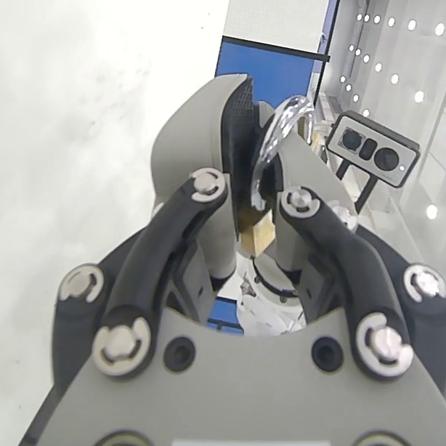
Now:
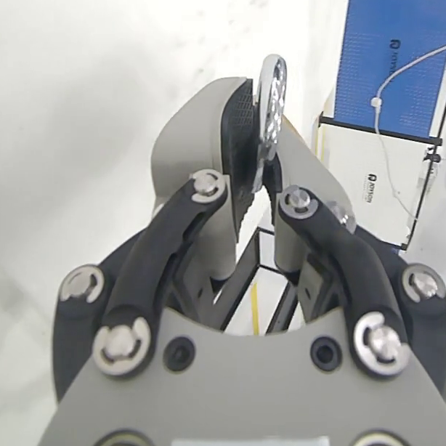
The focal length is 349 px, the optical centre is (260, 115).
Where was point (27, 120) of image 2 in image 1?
out of view
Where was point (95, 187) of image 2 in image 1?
[2, 212]
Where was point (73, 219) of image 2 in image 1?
out of view
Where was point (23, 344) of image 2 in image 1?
out of view
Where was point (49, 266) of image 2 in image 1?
out of view
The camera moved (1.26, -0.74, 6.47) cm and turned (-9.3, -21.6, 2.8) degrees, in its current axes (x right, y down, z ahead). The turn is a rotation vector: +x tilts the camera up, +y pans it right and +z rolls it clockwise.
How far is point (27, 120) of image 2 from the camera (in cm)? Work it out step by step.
In image 1: out of view, so can't triangulate
Estimated depth ≈ 10.4 cm
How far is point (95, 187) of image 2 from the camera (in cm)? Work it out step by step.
In image 1: (2, 212)
Lens distortion: too large to triangulate
Estimated depth ≈ 13.6 cm
